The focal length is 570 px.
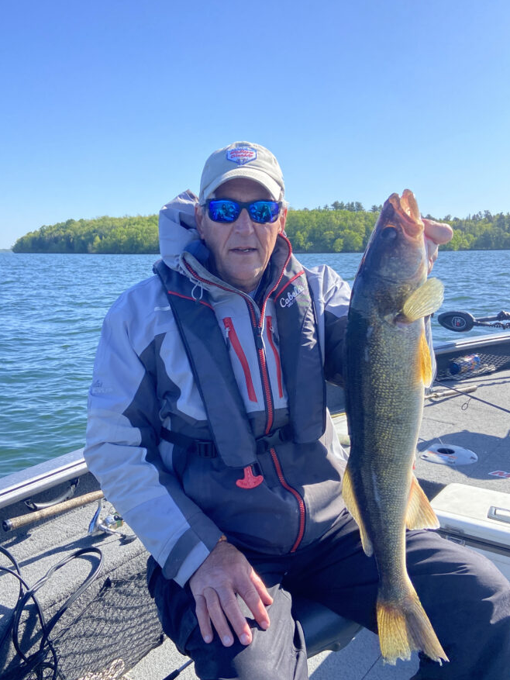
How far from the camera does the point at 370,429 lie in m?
2.04

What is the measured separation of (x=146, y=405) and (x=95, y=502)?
6.03ft

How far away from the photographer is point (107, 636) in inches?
105

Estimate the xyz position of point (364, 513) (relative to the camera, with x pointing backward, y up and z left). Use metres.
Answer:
(-2.04, -0.63, -0.40)

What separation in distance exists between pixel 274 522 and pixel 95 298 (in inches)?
1113

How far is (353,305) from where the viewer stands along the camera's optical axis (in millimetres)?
2064

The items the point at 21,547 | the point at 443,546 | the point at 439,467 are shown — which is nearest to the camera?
the point at 443,546

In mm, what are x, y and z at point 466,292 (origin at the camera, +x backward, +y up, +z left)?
(-26214, 2114, -9520)

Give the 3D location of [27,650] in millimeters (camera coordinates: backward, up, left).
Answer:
(-2333, -1320, 969)

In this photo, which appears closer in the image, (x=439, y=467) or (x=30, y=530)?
(x=30, y=530)

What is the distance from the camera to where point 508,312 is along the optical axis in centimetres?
658

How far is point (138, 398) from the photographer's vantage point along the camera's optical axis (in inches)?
87.3

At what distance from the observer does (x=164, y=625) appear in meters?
2.07

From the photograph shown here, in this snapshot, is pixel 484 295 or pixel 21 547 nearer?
pixel 21 547

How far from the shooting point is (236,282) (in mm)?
2540

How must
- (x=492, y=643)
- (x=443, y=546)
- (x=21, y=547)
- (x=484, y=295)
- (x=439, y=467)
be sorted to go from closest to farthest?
(x=492, y=643)
(x=443, y=546)
(x=21, y=547)
(x=439, y=467)
(x=484, y=295)

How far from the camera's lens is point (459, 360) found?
688 cm

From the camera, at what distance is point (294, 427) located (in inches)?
91.2

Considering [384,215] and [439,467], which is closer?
[384,215]

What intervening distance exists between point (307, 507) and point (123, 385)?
2.85 ft

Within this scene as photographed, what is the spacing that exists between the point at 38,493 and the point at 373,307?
2.52m

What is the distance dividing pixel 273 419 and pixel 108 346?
0.73 metres

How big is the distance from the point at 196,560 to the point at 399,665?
5.16 feet
